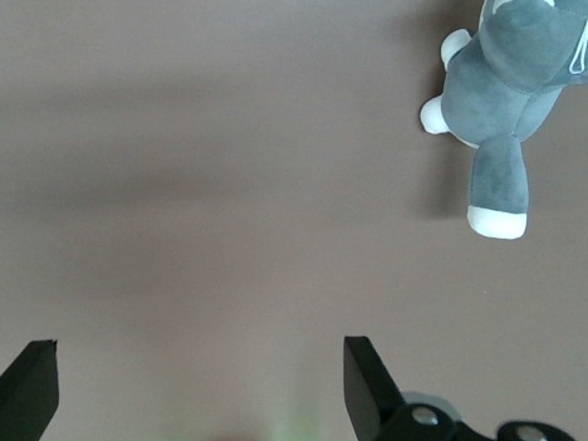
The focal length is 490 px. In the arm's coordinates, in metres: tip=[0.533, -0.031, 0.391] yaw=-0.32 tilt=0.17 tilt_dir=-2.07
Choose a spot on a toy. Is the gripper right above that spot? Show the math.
Toy: at (554, 21)
Going straight down, the gripper lands at: (229, 123)
Error right in the image ≈ 0.254 m
Error up in the image ≈ 0.105 m
Image right, in the arm's axes = (cos(yaw), sin(yaw)) = (cos(-0.32), sin(-0.32)) = (0.949, -0.315)
Image up, in the arm's axes = (-sin(yaw), cos(yaw)) = (0.315, 0.949)
Move = error right · image right + error up · image up = 0.254 · (0.949, -0.315) + 0.105 · (0.315, 0.949) = (0.274, 0.020) m
Target = tip + move = (0.533, -0.031) + (0.274, 0.020) = (0.807, -0.011) m
Length of the move = √(0.274² + 0.020²) = 0.275 m
Lined up (within 0.02 m)? 0.275 ≥ 0.02, so no
